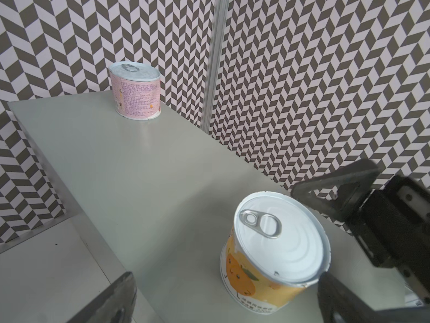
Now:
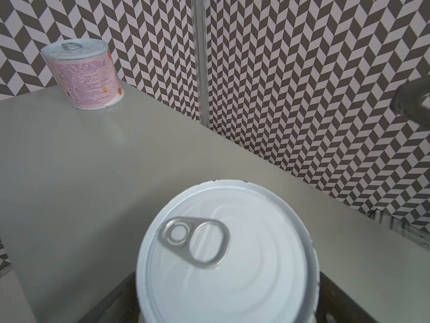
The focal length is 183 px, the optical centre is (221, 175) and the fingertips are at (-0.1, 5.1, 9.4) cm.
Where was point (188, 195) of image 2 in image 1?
[250, 198]
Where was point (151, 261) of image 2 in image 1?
[239, 230]
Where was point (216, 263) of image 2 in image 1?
[276, 236]
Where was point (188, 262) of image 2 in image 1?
[261, 234]
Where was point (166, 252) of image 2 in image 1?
[246, 227]
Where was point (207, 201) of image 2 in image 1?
[262, 203]
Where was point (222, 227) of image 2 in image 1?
[275, 218]
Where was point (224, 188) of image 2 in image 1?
[270, 197]
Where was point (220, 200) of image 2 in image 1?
[269, 203]
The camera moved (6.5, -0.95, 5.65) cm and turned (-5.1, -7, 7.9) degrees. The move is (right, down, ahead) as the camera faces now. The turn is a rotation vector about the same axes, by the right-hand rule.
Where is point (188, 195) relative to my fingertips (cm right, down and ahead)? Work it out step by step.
In image 1: (250, 198)
Lens distortion: small
With the camera's turn undone = (250, 198) rotated by (5.1, 7, -7.9) degrees = (275, 176)
Disparity in x = 275 - 188 = 87 px
Pixels from centre = 275 - 221 = 54 px
Depth = (focal length * move right - pixels from centre * move ahead) / disparity = (183 * 6.5 - 54 * 5.65) / 87 = (1189.5 - 305.1) / 87 = 884.4 / 87 = 10.2 cm
Right of the camera = (x - centre x) * depth / focal length = (188 - 221) * 10.2 / 183 = -1.8 cm
Down from the camera = (y - centre y) * depth / focal length = (195 - 175) * 10.2 / 183 = 1.1 cm
From the fingertips = (right, down, depth) - fingertips = (-1.8, 1.1, 10.2) - (-0.1, 5.1, 9.4) = (-1.7, -4.0, 0.8) cm
Would the fingertips close on that exact spot? no
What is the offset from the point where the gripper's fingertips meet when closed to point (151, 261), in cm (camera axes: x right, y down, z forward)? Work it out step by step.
In image 1: (239, 230)
Lens distortion: small
With the camera's turn undone = (239, 230) rotated by (5.1, 7, -7.9) degrees = (268, 209)
Disparity in x = 268 - 151 = 117 px
Pixels from centre = 268 - 221 = 47 px
Depth = (focal length * move right - pixels from centre * move ahead) / disparity = (183 * 6.5 - 47 * 5.65) / 117 = (1189.5 - 265.55) / 117 = 923.95 / 117 = 7.9 cm
Right of the camera ~ -3.1 cm
Down from the camera ~ 3.5 cm
From the fingertips = (right, down, depth) - fingertips = (-3.1, 3.5, 7.9) - (-0.1, 5.1, 9.4) = (-3.0, -1.6, -1.5) cm
Would the fingertips close on that exact spot? no
